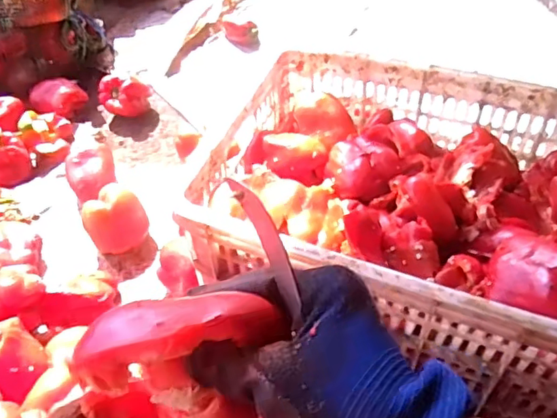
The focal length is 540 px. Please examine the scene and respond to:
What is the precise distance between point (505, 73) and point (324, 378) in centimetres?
118.6

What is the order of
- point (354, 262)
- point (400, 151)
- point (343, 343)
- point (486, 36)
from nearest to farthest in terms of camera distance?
point (343, 343) < point (354, 262) < point (400, 151) < point (486, 36)

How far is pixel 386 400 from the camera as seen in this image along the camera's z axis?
21.3cm

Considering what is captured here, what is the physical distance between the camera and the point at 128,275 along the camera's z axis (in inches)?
34.73

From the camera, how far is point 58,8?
3.691ft

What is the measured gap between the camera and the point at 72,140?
1097mm

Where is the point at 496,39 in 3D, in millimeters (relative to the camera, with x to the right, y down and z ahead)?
(536, -418, 1322)

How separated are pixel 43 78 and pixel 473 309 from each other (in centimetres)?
101.7

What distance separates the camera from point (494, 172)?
26.66 inches

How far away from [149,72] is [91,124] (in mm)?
210

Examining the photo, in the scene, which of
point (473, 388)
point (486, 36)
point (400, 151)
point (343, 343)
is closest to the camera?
point (343, 343)

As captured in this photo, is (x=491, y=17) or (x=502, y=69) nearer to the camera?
(x=502, y=69)

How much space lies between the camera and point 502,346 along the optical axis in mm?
525

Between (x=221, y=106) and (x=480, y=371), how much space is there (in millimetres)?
829

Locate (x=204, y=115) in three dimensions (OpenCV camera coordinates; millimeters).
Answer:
(-162, -205, 1183)

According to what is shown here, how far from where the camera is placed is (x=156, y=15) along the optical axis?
4.857 feet

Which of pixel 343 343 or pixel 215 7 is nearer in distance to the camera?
pixel 343 343

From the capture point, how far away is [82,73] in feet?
4.017

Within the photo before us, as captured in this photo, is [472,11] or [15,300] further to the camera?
[472,11]

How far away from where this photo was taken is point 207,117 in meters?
1.179

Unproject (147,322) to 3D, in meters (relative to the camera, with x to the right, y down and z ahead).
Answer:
(-0.058, 0.050, 0.237)

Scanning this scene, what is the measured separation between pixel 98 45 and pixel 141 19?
0.254 metres

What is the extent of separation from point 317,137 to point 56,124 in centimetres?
61.5
